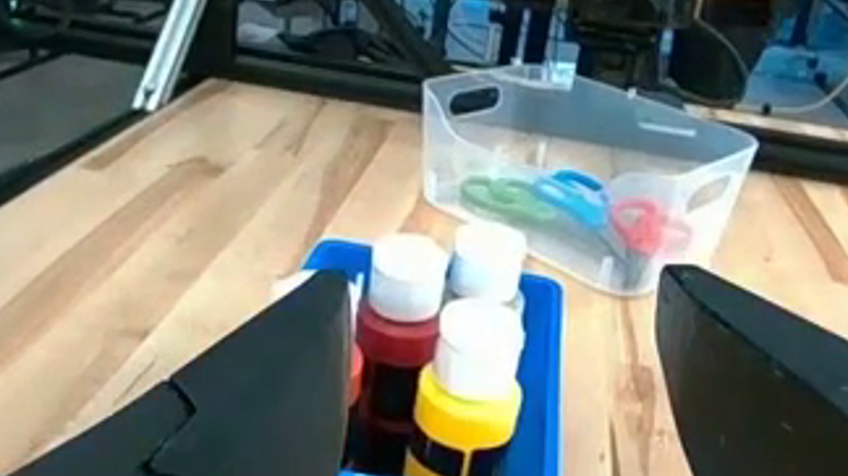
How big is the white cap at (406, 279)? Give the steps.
Real span ≈ 3.0 cm
Opposite edges: (401, 320), (412, 237)
Apparent span = √((412 − 401)² + (320 − 237)²) = 84 px
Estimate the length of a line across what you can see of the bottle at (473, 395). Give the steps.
Real span ≈ 3.2 cm
Opposite edges: (421, 386), (519, 404)
Apparent span = √((519 − 421)² + (404 − 386)²) = 100 px
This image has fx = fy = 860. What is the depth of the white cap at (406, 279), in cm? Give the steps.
Distance = focal length × real span ÷ apparent span = 860 × 3.0 ÷ 84 = 30.7 cm
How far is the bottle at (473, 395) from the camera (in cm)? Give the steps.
Distance = focal length × real span ÷ apparent span = 860 × 3.2 ÷ 100 = 27.5 cm
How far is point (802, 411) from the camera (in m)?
0.078
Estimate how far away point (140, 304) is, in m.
0.432
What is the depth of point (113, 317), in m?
0.417
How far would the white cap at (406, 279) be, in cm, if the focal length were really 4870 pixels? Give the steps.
Distance = focal length × real span ÷ apparent span = 4870 × 3.0 ÷ 84 = 173.9 cm
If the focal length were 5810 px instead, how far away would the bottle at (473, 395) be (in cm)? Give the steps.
Distance = focal length × real span ÷ apparent span = 5810 × 3.2 ÷ 100 = 185.9 cm
